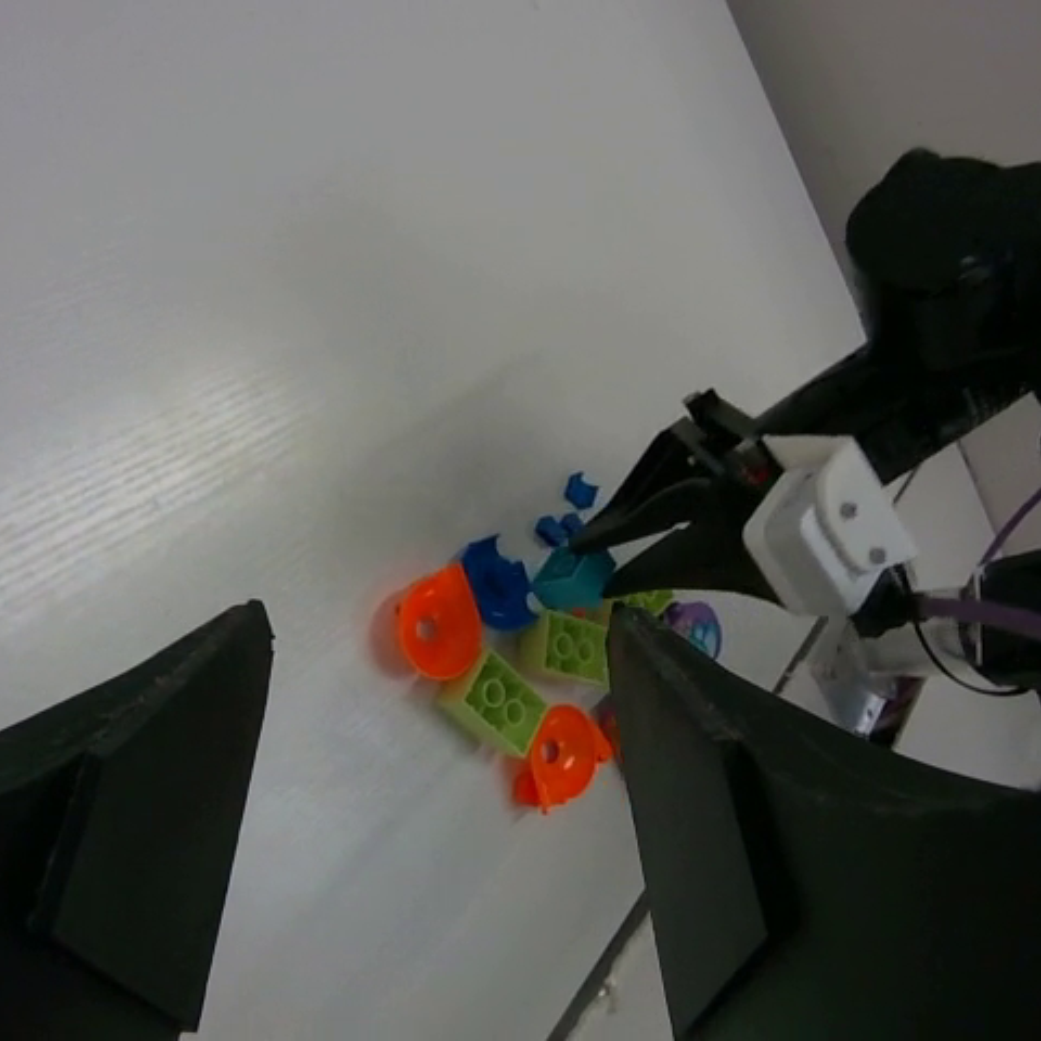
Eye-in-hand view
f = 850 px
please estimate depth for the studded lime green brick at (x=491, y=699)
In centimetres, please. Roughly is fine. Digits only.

41

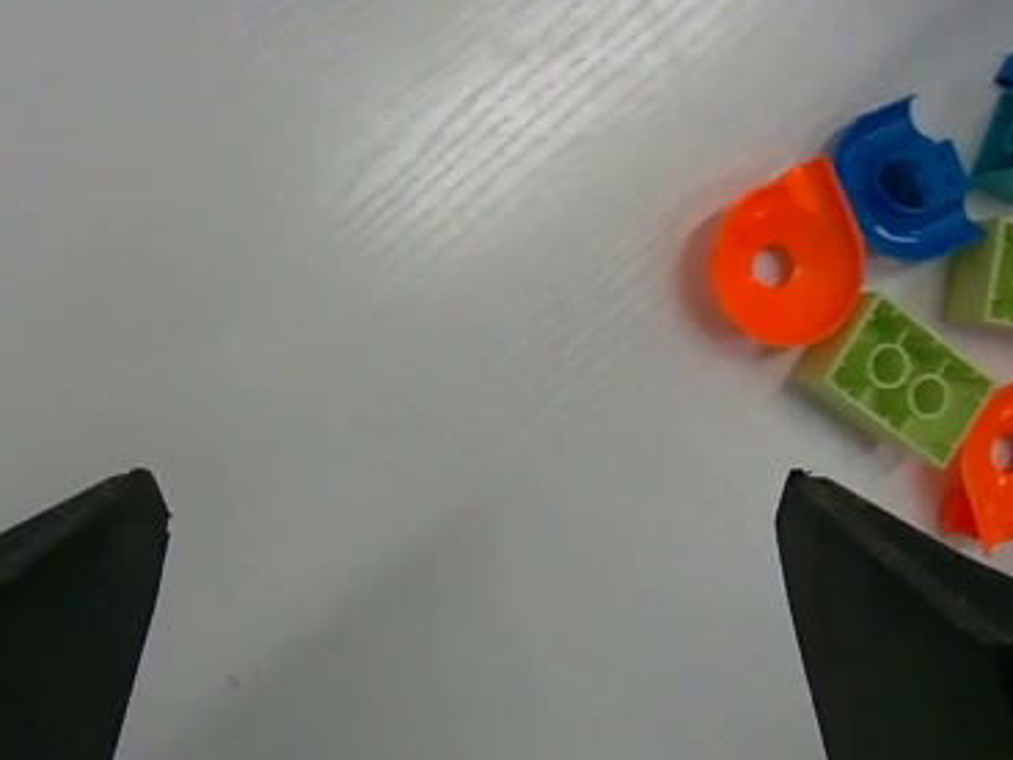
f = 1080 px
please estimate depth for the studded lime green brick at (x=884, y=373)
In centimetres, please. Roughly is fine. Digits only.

32

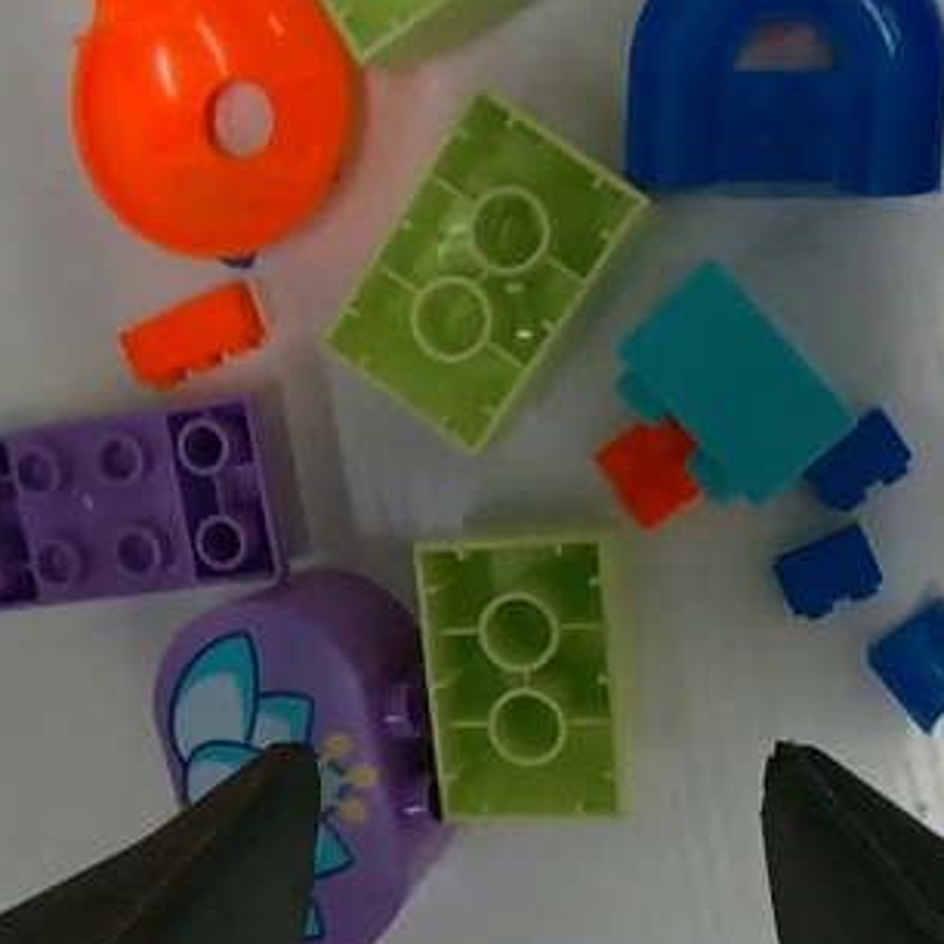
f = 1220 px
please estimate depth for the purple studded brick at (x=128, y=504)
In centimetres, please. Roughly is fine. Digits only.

21

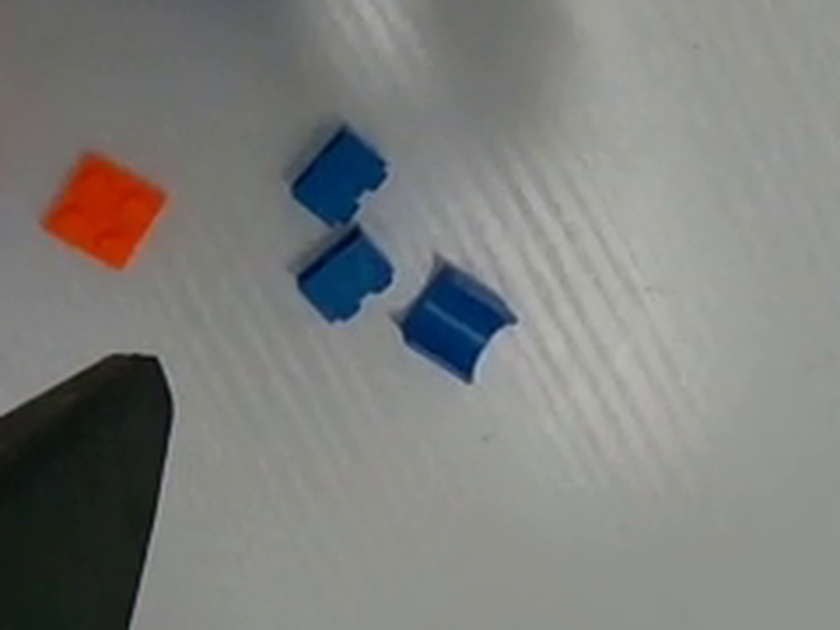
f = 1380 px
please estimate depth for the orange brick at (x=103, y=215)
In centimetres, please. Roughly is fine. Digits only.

25

